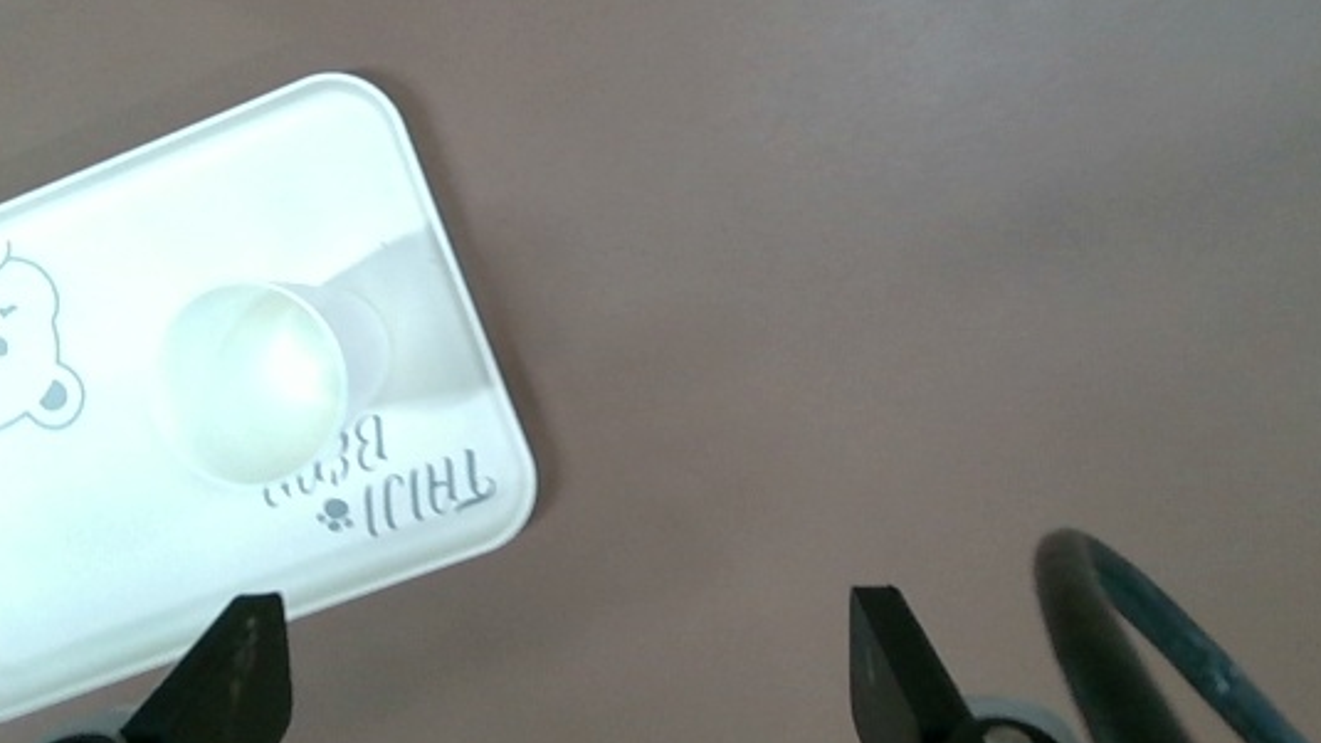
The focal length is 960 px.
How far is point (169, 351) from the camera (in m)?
0.357
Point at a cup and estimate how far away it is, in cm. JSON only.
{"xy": [265, 364], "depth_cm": 42.0}
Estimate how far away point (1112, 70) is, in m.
0.397
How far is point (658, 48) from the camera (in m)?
0.412
